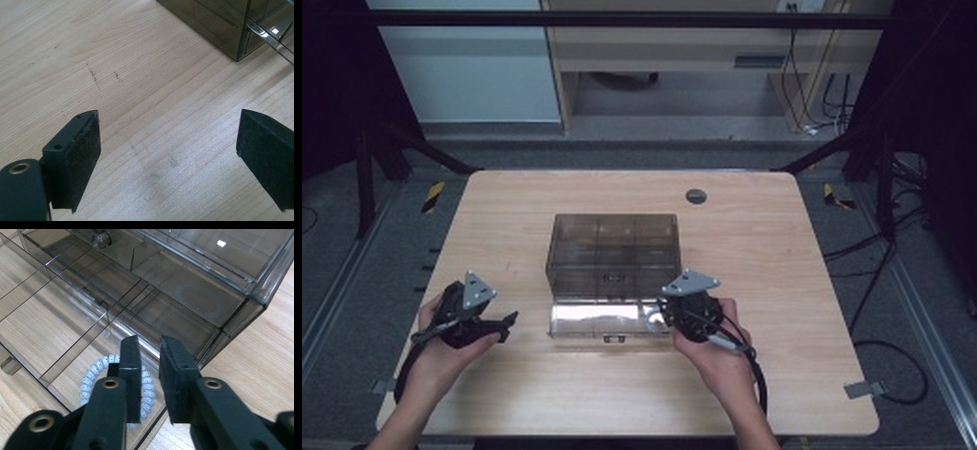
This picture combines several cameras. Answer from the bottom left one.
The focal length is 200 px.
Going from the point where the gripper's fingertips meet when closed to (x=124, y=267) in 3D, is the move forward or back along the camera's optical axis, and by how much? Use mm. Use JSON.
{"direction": "forward", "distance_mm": 29}

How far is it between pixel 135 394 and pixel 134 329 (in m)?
0.13

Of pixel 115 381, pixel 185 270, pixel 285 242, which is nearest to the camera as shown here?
pixel 115 381

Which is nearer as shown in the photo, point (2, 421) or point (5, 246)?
point (2, 421)

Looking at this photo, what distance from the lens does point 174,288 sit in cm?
12.7

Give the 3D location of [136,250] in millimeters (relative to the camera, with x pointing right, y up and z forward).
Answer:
(-7, 56, 125)

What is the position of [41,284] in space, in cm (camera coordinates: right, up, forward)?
(-11.8, 6.1, 21.4)

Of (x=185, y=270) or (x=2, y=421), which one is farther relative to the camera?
(x=2, y=421)

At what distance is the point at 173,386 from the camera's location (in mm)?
77

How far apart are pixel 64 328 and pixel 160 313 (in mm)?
100

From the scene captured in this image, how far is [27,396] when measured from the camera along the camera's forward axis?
0.506 ft

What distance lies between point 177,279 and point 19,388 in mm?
149

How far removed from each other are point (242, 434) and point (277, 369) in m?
0.19

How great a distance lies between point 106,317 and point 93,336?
0.083ft

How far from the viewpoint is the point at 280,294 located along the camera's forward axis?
0.874 feet

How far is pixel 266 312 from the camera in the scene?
24.6cm

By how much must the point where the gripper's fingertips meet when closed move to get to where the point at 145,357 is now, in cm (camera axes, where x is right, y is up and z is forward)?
(-0.2, -1.0, 7.6)

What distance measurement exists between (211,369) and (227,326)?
0.279ft

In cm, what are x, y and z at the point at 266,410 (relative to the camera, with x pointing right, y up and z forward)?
(10.5, -6.2, 18.4)

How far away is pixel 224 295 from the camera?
0.356 ft

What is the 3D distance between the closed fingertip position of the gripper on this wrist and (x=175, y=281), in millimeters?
46

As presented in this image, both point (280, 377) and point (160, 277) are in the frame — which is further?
point (280, 377)

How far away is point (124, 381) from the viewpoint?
7.1 centimetres

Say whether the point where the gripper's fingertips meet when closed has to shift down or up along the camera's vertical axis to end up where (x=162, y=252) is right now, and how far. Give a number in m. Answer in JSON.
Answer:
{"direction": "up", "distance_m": 0.056}

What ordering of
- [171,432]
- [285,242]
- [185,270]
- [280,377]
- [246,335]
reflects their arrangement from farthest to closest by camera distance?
[246,335] → [280,377] → [171,432] → [285,242] → [185,270]

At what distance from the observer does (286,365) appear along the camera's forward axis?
0.692ft

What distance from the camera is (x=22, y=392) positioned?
0.510 ft
